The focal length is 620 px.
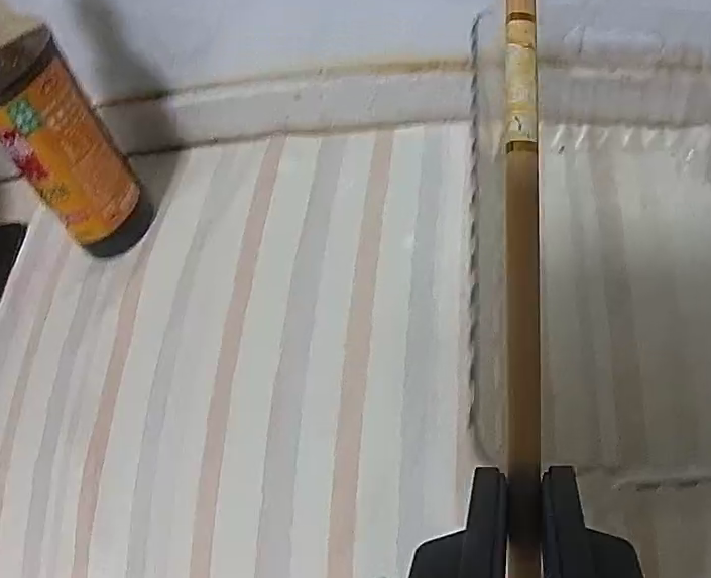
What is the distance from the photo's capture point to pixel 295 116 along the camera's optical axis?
446 millimetres

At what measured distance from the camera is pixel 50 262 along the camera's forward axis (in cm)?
49.0

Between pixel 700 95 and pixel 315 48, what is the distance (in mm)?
268

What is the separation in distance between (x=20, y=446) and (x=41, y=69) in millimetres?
266

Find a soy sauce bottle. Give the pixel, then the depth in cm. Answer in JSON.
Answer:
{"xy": [49, 123], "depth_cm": 32.5}

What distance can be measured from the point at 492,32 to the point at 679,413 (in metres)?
0.260

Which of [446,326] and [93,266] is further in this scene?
[93,266]

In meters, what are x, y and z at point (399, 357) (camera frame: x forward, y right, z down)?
(0.365, 0.026, 0.041)

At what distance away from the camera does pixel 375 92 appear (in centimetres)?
42.1

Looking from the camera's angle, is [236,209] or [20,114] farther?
[236,209]

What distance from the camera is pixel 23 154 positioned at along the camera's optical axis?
1.083 ft

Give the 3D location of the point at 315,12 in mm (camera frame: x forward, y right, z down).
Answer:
(372, -35, -176)

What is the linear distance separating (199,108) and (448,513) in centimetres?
33.8

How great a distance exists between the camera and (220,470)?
1.172 feet

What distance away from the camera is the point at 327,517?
12.82 inches

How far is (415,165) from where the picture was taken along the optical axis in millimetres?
429

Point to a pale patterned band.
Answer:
(521,87)

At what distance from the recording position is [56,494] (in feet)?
1.247
